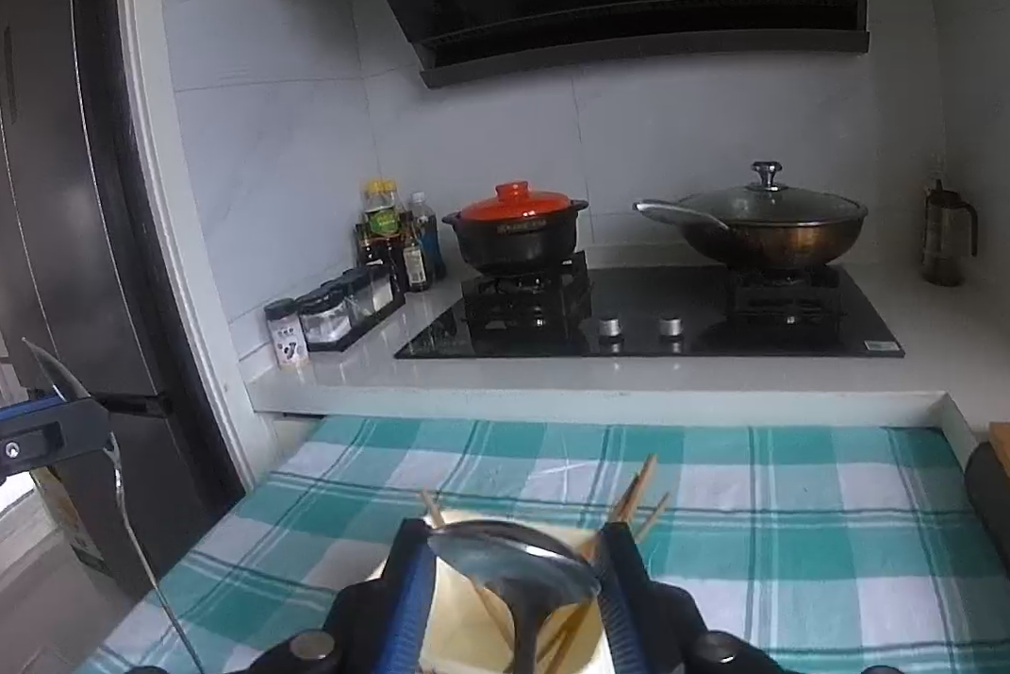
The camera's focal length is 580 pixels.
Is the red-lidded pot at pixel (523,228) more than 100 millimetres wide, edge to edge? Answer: yes
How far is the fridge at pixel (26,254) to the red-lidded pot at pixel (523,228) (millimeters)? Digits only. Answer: 1116
